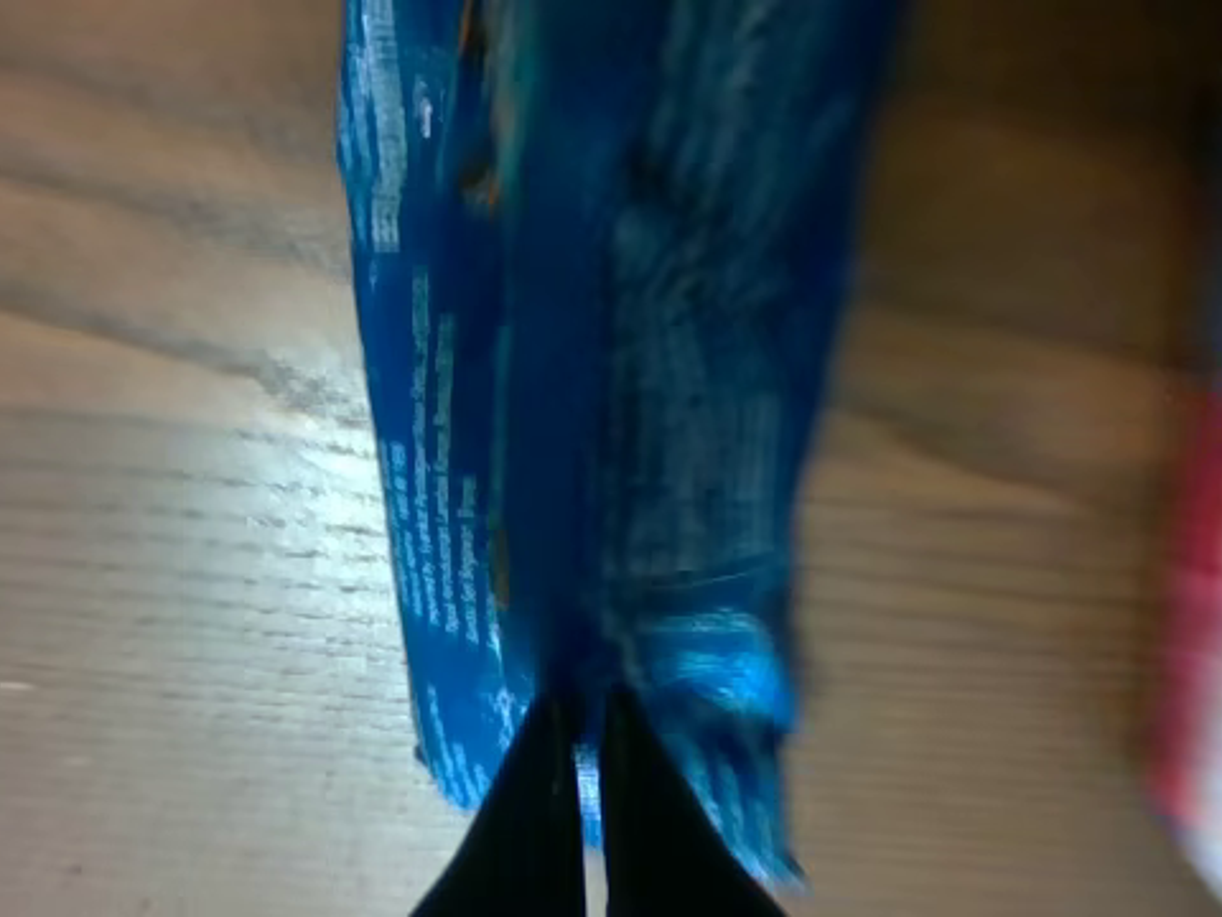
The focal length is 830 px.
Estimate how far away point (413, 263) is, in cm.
9.4
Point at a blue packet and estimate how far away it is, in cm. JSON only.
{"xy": [602, 149], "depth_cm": 9.2}
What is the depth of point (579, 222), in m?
0.093
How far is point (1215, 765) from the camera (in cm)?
11.0
